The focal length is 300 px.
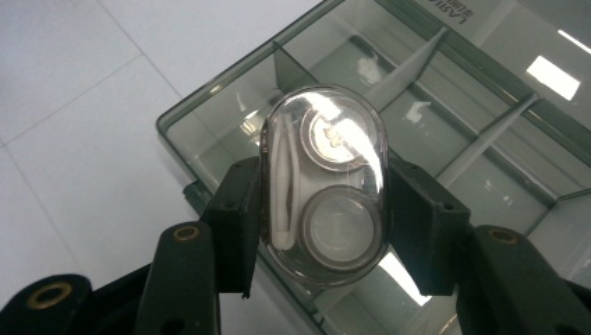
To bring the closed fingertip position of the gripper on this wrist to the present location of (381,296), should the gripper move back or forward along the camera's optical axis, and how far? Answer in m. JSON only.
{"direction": "forward", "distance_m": 0.027}

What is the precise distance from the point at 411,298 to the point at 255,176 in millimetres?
102

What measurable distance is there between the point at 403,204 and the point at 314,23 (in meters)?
0.104

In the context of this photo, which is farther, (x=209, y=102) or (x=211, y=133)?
(x=211, y=133)

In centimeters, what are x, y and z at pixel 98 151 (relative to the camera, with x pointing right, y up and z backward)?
(-10.8, 0.9, -16.6)

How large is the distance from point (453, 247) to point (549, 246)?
9.0 cm

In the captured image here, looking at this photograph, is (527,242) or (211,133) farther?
(211,133)

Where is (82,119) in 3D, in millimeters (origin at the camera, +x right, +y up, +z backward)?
(-122, 27, -172)

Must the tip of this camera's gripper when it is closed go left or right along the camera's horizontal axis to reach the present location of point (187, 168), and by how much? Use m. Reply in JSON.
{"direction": "left", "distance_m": 0.051}

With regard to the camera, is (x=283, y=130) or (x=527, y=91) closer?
(x=283, y=130)

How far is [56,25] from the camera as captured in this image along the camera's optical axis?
19.3cm

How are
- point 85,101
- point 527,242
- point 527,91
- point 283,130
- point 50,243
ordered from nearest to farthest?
1. point 527,242
2. point 283,130
3. point 527,91
4. point 50,243
5. point 85,101

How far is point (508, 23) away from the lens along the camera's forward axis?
187 millimetres

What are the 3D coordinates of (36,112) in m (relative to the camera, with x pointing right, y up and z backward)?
(-0.149, 0.032, -0.174)

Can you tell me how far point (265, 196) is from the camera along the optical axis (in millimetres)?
86

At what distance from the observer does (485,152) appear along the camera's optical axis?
0.159 meters

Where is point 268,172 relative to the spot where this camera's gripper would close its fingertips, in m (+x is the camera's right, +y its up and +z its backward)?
(-0.016, 0.005, 0.027)

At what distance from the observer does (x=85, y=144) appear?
0.167 metres

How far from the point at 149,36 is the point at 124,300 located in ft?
0.582

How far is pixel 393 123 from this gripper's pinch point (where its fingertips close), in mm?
77

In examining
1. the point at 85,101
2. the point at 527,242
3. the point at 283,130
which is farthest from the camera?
the point at 85,101

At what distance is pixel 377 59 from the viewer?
181 millimetres

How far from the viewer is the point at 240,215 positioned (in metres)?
0.069

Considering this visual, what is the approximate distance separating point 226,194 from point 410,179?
4.8 cm

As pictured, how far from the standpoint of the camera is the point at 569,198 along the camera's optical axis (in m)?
0.143

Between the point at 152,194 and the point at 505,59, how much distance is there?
21.5 centimetres

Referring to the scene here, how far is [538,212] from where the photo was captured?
150mm
